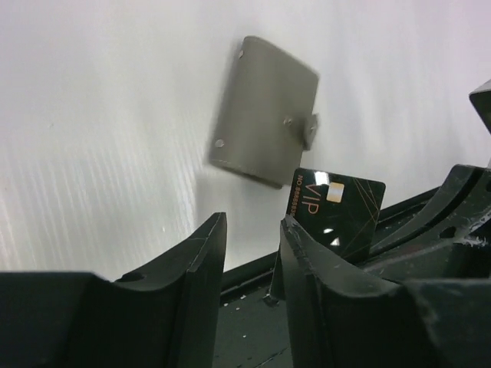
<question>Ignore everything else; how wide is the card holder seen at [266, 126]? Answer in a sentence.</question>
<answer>The breadth of the card holder seen at [266, 126] is about 0.082m.</answer>
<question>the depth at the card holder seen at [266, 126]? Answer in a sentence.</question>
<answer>Along the camera's viewing axis, the card holder seen at [266, 126] is 0.242m out.</answer>
